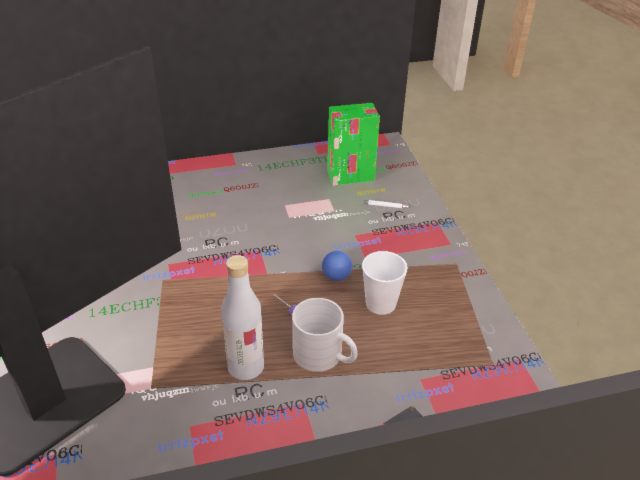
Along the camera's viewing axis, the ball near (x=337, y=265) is 1.25 metres out.
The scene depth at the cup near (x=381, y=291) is 1.18 metres.
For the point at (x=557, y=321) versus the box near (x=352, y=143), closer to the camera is the box near (x=352, y=143).
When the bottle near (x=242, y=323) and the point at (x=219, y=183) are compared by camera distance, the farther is the point at (x=219, y=183).
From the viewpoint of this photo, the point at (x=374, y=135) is 1.46 metres away.
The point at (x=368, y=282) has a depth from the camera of 1.18 metres.
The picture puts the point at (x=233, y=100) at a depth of 1.54 metres.
